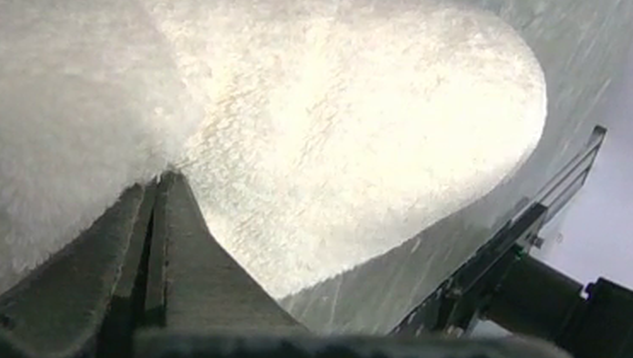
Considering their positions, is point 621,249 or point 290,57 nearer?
point 290,57

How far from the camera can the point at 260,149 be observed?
0.478 feet

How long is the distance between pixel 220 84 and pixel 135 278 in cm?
5.3

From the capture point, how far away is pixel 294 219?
0.163m

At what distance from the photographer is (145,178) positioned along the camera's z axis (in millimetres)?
128

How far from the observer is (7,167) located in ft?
0.354

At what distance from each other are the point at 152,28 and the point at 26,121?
29 mm

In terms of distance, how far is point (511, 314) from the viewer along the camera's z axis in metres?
0.618

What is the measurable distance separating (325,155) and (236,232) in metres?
0.024

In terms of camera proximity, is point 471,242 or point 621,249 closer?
point 471,242

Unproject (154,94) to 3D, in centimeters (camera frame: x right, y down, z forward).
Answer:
(-2.8, -1.4, 12.4)

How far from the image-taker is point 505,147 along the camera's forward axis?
18.6 cm

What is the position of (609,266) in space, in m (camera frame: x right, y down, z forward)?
(0.322, 0.095, 0.907)

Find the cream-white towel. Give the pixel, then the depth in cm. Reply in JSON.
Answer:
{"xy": [287, 77], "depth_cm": 14.4}

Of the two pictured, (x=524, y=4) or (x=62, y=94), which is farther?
(x=524, y=4)

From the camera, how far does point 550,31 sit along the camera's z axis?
47.0cm

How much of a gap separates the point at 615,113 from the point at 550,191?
0.533ft

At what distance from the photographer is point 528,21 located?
418 millimetres
